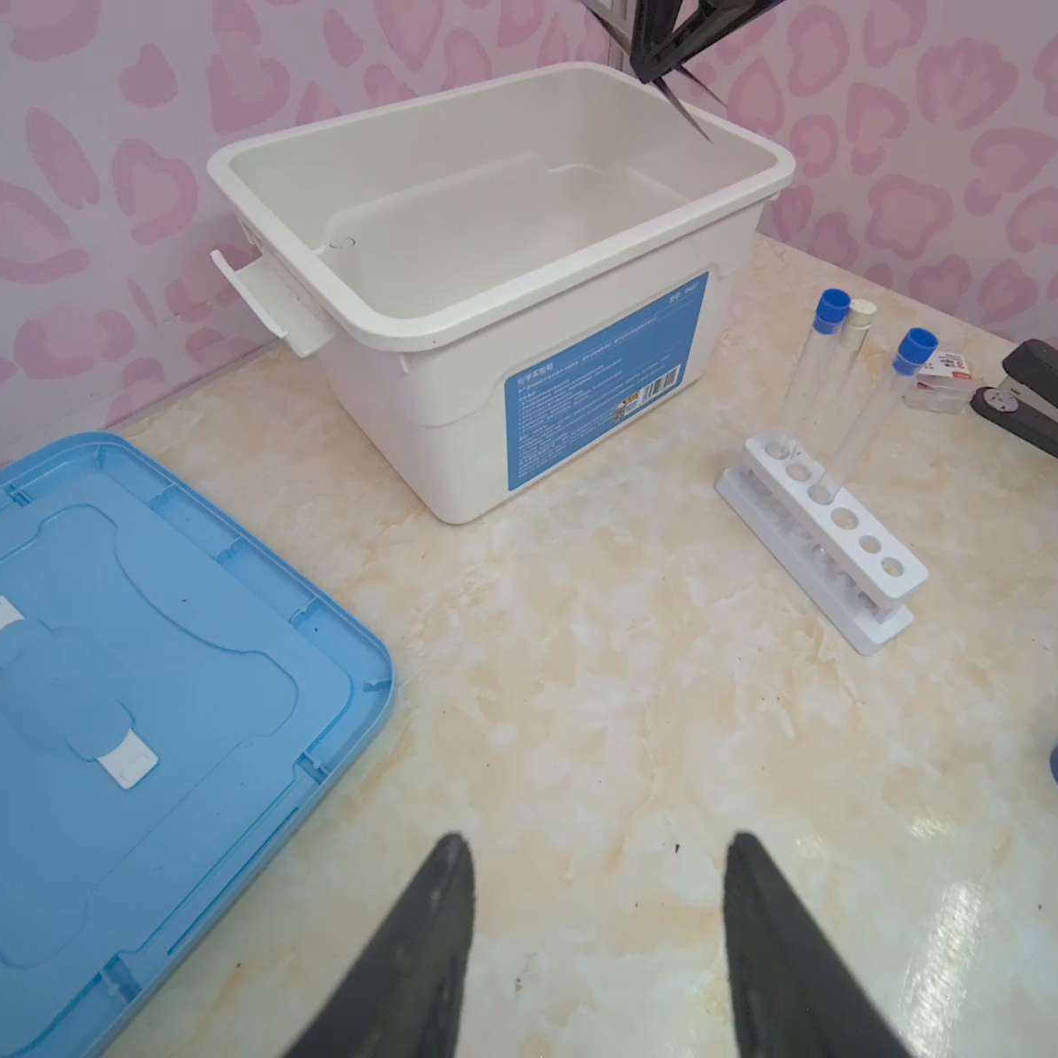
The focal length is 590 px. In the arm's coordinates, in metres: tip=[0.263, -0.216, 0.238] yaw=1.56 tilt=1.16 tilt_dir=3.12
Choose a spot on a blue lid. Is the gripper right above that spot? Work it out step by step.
Blue lid: at (78, 699)
Where the gripper would land: (565, 991)
Gap right in the picture ≈ -0.277 m
Gap up in the picture ≈ 0.124 m
Picture right, in the arm's axes = (cos(yaw), sin(yaw)) = (cos(1.56), sin(1.56)) = (0.011, 1.000)
Picture up, in the arm's axes = (-sin(yaw), cos(yaw)) = (-1.000, 0.011)
Move = gap right * picture right + gap up * picture up = -0.277 * (0.011, 1.000) + 0.124 * (-1.000, 0.011) = (-0.127, -0.276) m
New position = tip + move = (0.263, -0.216) + (-0.127, -0.276) = (0.136, -0.492) m
Distance to move = sqrt((-0.127)^2 + (-0.276)^2) = 0.304 m
Lined up (within 0.02 m)? 0.304 >= 0.02, so no
